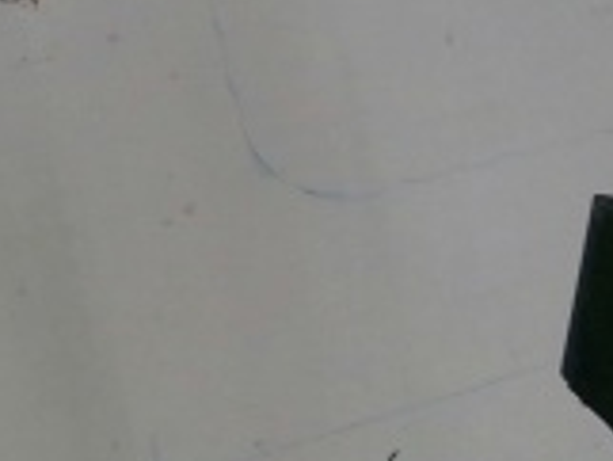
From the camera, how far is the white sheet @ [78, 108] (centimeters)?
25

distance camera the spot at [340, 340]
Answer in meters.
0.28

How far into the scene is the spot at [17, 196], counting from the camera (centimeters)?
24

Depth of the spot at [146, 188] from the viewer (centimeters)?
26

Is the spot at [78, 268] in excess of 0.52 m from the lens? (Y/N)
N

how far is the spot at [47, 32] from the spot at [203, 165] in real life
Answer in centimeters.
6

